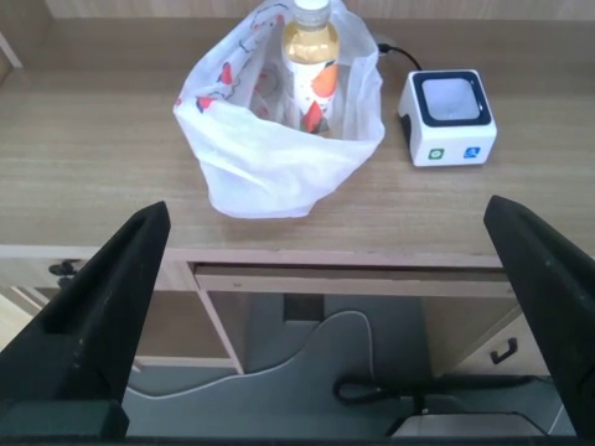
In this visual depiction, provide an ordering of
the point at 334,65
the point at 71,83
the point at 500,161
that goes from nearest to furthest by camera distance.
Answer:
the point at 334,65
the point at 500,161
the point at 71,83

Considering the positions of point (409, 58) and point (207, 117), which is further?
point (409, 58)

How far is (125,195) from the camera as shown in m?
0.50

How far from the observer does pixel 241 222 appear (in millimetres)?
483

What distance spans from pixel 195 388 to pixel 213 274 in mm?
635

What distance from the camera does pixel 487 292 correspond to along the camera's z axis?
0.58 m

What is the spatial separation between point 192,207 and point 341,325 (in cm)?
76.2

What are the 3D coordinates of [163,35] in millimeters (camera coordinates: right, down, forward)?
(-228, -317, 699)

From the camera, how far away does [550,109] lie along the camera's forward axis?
60.7 centimetres

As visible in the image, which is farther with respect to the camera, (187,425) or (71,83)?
(187,425)

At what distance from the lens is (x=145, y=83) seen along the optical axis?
62.5cm

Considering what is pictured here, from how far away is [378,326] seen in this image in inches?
45.20

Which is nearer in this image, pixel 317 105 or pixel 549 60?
pixel 317 105

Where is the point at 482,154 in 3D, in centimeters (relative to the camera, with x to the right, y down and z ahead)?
(22.9, -8.5, 52.2)

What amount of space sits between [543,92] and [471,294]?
324 millimetres

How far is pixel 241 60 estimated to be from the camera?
1.736 feet

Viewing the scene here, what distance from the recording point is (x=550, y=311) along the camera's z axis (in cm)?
9.8

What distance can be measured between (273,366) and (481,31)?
879 millimetres

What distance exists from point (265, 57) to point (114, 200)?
0.28 metres

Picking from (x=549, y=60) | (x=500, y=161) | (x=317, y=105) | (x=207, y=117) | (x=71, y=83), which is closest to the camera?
(x=207, y=117)

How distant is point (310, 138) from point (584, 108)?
45.3 centimetres

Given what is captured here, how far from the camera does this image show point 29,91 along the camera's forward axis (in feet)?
2.00

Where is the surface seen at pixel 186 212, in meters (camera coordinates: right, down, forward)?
(-0.132, -0.012, 0.490)
